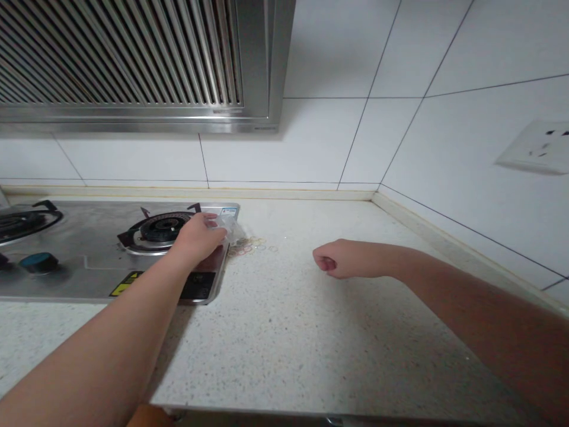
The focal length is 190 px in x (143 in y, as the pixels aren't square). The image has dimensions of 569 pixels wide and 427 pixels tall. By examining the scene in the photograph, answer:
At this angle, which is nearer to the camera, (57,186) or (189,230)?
(189,230)

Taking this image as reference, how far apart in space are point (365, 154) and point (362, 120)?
121 mm

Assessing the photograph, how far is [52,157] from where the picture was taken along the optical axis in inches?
19.52

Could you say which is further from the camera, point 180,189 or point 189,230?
point 180,189

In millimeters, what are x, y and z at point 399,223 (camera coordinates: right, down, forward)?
(308, 37, 565)

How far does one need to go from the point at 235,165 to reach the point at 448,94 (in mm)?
584

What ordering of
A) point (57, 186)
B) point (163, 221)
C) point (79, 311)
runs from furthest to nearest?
point (57, 186)
point (163, 221)
point (79, 311)

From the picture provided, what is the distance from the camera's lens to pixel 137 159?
53.1 cm

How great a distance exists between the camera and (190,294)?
27.0cm

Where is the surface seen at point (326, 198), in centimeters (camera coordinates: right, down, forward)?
(14.3, -7.1, 69.9)

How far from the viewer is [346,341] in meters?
0.255

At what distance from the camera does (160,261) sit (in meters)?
0.227

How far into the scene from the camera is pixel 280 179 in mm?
638

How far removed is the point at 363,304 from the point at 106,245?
20.38 inches

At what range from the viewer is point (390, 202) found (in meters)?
0.629

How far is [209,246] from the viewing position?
0.900 feet

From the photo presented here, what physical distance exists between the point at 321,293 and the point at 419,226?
35.4 cm

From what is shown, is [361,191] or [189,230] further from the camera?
[361,191]

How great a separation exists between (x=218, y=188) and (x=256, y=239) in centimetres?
33.6

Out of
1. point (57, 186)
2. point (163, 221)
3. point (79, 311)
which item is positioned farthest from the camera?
point (57, 186)

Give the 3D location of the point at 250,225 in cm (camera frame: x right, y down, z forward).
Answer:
(-9.4, 4.1, 48.2)

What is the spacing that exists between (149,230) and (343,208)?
1.846ft

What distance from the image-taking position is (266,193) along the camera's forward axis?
67.0cm
